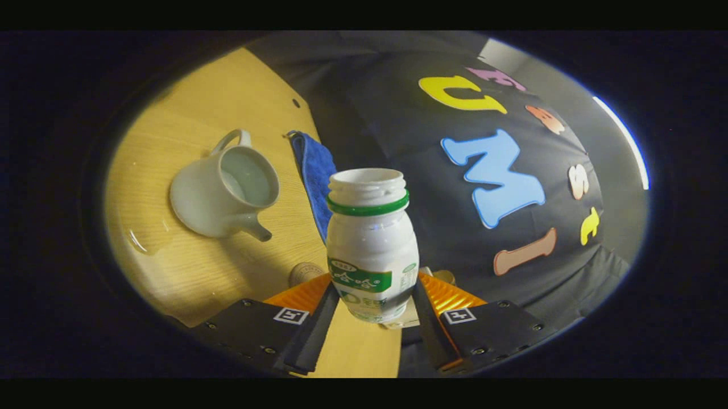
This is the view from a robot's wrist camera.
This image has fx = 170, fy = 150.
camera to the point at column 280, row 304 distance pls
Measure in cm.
8.3
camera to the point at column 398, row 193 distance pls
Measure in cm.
8.6
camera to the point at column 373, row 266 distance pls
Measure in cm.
9.1
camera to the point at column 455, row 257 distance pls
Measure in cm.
47.2
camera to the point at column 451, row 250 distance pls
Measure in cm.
47.3
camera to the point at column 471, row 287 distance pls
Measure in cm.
47.1
